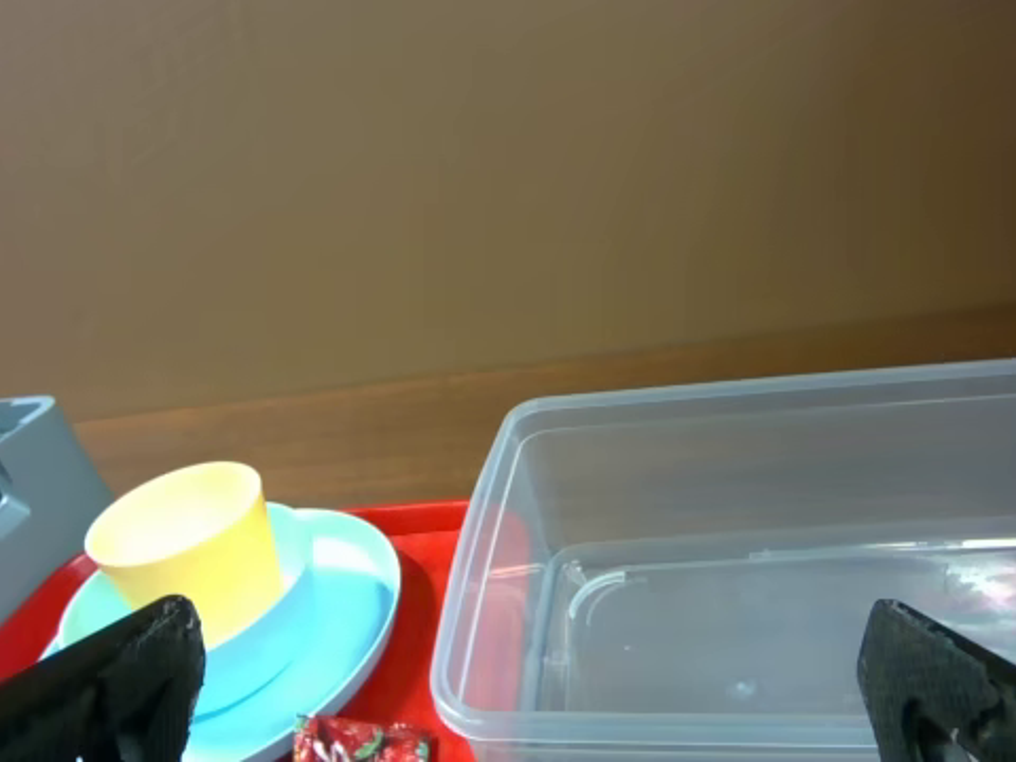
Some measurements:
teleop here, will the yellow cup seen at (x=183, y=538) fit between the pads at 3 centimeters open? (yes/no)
no
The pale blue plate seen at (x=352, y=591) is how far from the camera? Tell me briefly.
Approximately 37.1 centimeters.
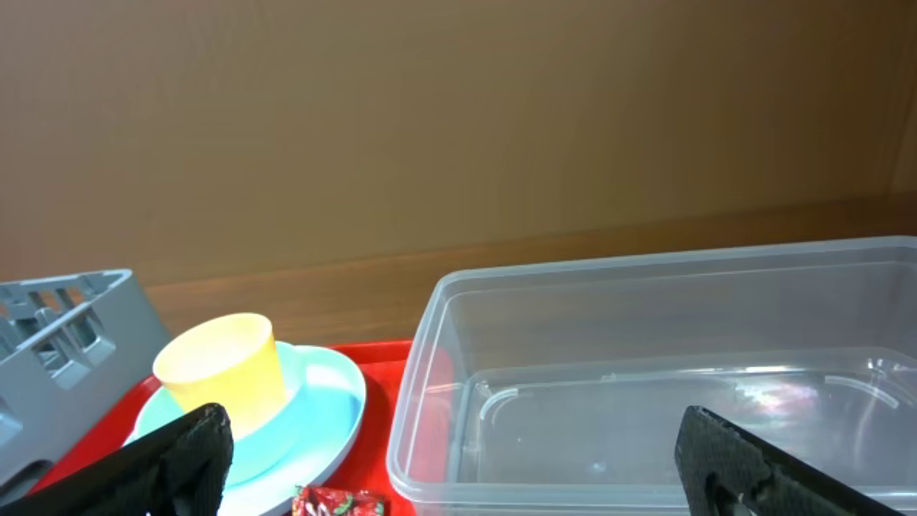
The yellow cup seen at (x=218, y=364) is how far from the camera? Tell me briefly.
Approximately 31.2 centimeters.
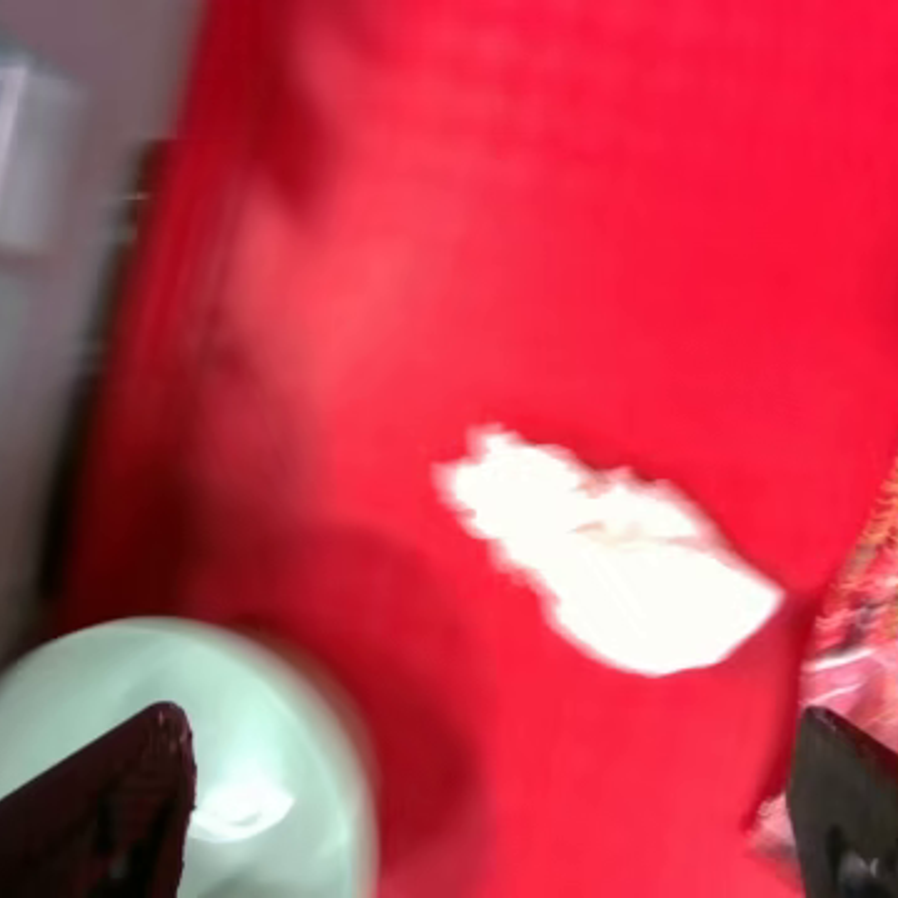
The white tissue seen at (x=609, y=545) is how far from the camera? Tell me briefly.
Approximately 22.9 centimeters.
